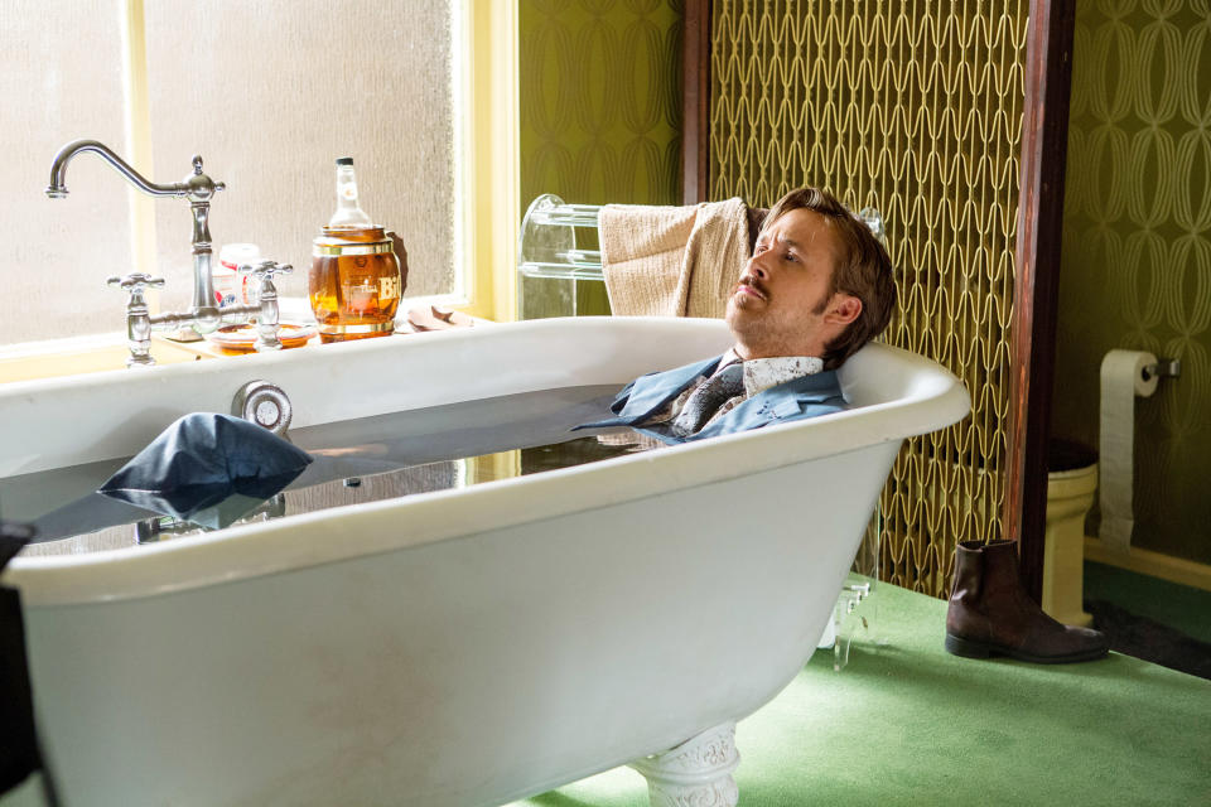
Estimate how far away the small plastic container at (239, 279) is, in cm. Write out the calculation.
Edges: (237, 242), (237, 304)
Physical size ≈ 12.3 cm
Size in the image = 304 − 242 = 62 px
Focal length ≈ 1320 px
Distance from the camera = focal length × physical size ÷ size in the image = 1320 × 12.3 ÷ 62 = 261.9 cm
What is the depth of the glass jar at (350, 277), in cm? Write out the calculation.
Edges: (355, 227), (355, 339)
Physical size ≈ 20.5 cm
Size in the image = 339 − 227 = 112 px
Distance from the camera = focal length × physical size ÷ size in the image = 1320 × 20.5 ÷ 112 = 241.6 cm
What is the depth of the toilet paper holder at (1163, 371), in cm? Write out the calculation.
Edges: (1141, 370), (1181, 368)
Physical size ≈ 9.3 cm
Size in the image = √((1181 − 1141)² + (370 − 368)²) = 40 px
Distance from the camera = focal length × physical size ÷ size in the image = 1320 × 9.3 ÷ 40 = 306.9 cm
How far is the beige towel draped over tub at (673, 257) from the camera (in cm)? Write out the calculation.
Edges: (600, 255), (750, 255)
Physical size ≈ 29.8 cm
Size in the image = 750 − 600 = 150 px
Distance from the camera = focal length × physical size ÷ size in the image = 1320 × 29.8 ÷ 150 = 262.2 cm
